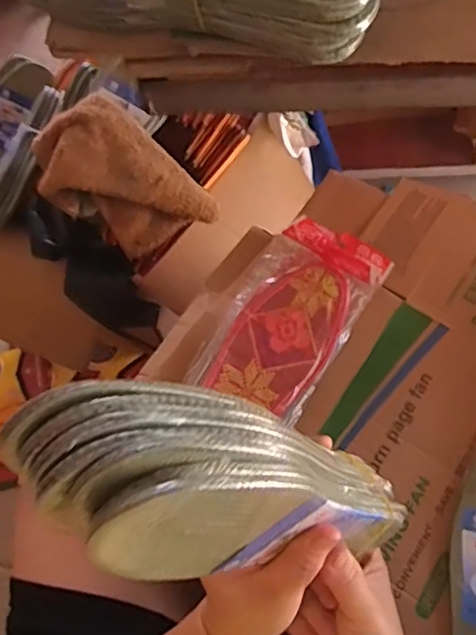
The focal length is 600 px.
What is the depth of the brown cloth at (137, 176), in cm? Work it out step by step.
Edge pixels: (51, 119), (169, 239)
Real span ≈ 20.9 cm
Span in pixels = sqrt((169 - 51)^2 + (239 - 119)^2) = 168 px
Depth = focal length * real span / span in pixels = 600 * 20.9 / 168 = 74.6 cm
